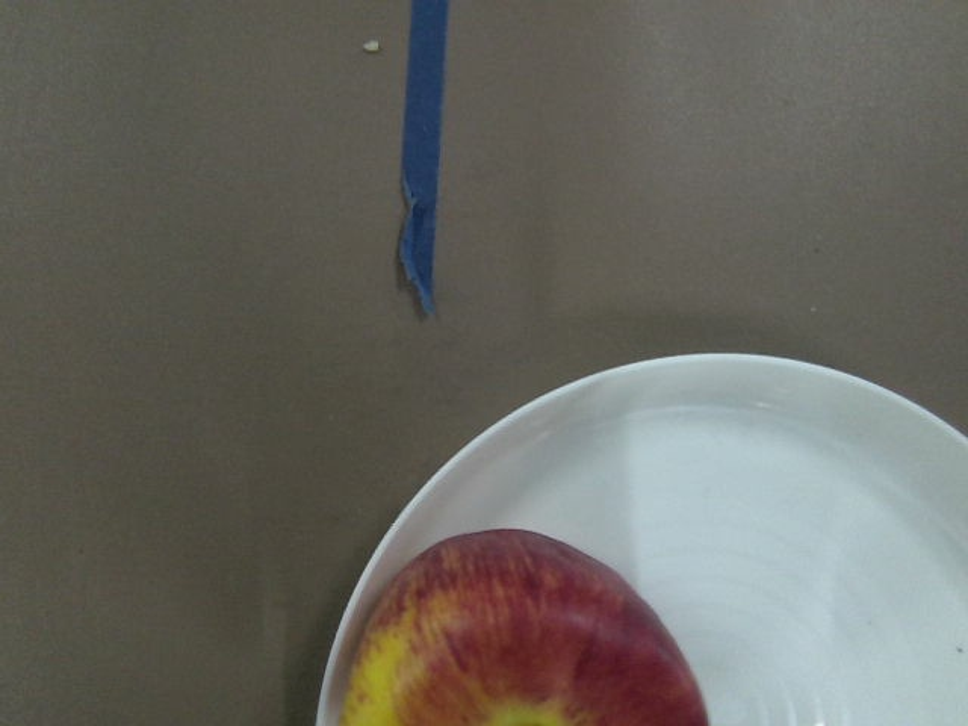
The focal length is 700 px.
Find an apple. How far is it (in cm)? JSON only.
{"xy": [502, 628], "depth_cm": 12.0}
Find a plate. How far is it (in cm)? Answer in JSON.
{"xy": [778, 499], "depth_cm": 17.6}
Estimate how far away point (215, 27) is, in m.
0.185
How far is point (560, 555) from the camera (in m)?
0.137
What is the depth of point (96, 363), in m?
0.179
